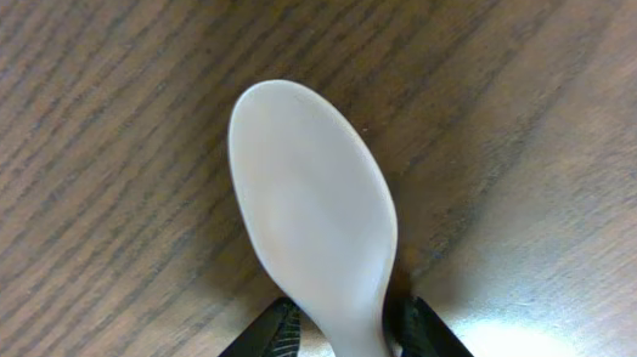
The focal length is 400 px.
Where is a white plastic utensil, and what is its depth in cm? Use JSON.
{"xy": [315, 198], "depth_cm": 8.7}
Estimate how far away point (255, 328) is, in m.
0.079
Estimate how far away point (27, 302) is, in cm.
10.7
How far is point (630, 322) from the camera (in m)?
0.094
